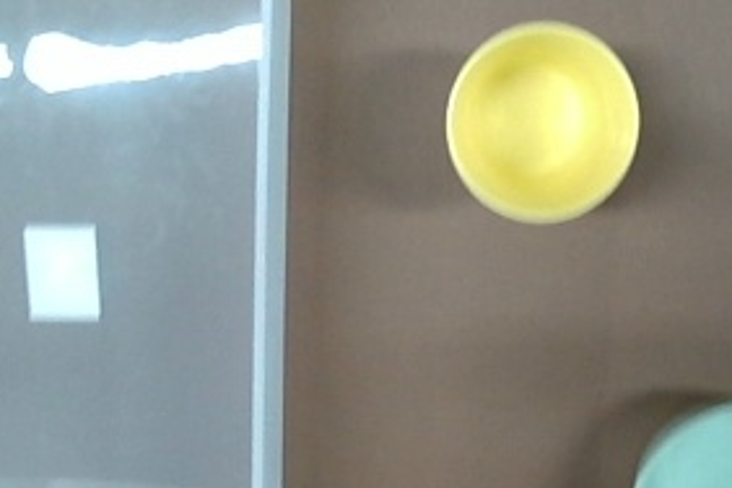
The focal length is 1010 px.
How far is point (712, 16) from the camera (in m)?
0.471
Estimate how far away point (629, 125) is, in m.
0.415
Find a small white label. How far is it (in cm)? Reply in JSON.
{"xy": [61, 253], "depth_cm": 49.6}
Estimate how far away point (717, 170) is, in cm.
48.6
